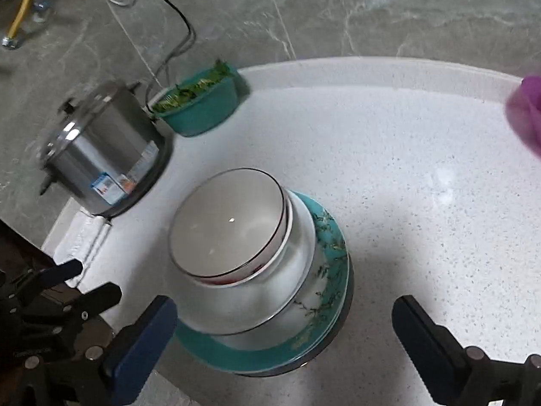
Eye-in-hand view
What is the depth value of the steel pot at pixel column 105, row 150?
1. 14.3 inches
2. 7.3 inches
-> 1.
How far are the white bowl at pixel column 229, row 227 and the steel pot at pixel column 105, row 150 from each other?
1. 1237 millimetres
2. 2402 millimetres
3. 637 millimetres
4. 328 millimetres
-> 4.
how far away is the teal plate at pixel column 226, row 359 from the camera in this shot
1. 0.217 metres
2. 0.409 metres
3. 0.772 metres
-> 1.
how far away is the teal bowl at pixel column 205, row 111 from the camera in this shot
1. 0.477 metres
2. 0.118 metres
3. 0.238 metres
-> 1.
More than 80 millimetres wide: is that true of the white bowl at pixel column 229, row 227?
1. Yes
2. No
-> 1.
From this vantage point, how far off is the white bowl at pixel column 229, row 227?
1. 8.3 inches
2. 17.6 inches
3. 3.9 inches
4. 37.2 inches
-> 1.
